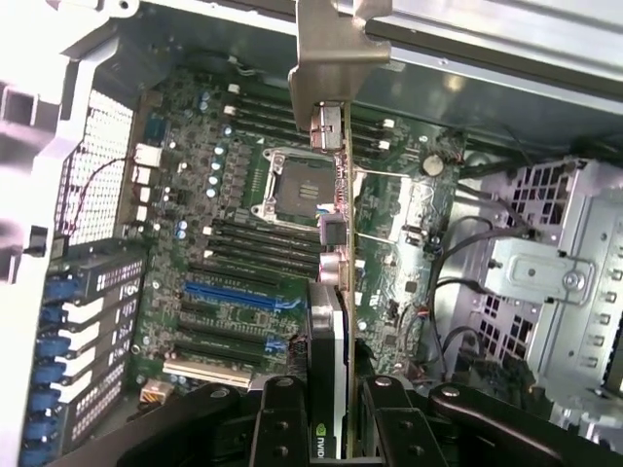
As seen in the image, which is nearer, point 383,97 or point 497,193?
point 383,97

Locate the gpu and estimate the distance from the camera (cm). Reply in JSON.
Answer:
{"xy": [327, 341], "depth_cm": 12.3}

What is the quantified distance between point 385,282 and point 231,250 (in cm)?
15.7

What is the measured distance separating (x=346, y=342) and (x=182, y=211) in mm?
288

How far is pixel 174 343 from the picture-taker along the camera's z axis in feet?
1.24

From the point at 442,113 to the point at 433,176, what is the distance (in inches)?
2.58

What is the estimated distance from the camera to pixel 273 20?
0.22 meters

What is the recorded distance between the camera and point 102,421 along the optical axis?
33.7 centimetres

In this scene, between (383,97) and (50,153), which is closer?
(50,153)

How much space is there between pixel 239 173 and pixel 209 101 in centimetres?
7.4

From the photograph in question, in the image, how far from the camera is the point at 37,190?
8.73 inches

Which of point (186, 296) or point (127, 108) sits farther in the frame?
point (186, 296)

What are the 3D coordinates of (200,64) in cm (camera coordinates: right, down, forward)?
(-9.9, -15.5, 34.1)

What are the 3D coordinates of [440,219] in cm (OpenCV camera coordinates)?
(12.9, -1.8, 38.2)

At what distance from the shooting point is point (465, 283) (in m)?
0.40

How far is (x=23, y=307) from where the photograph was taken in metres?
0.23

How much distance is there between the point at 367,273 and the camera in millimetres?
384

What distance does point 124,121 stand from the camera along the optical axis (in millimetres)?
314
